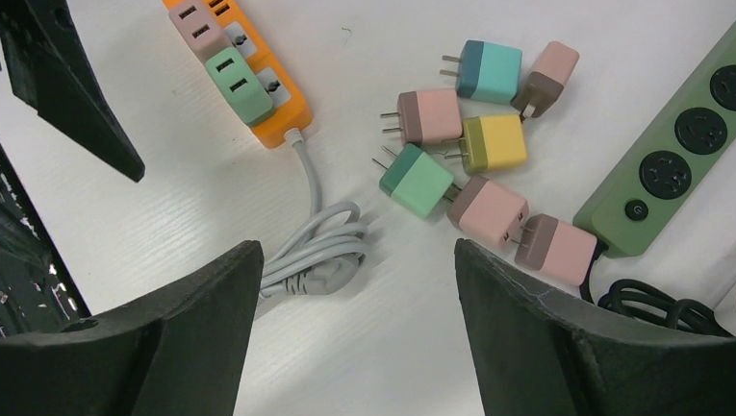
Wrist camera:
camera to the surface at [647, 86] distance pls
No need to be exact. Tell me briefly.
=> About 35 cm from the camera.
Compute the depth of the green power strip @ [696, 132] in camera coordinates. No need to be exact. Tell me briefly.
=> 31 cm.
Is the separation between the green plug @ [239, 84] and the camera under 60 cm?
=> yes
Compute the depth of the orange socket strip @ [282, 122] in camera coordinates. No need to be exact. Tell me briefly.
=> Estimated at 32 cm.
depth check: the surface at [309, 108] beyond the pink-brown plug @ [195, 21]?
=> yes
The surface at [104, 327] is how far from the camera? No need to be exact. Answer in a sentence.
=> Its depth is about 7 cm.
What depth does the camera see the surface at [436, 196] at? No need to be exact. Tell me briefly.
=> About 31 cm.
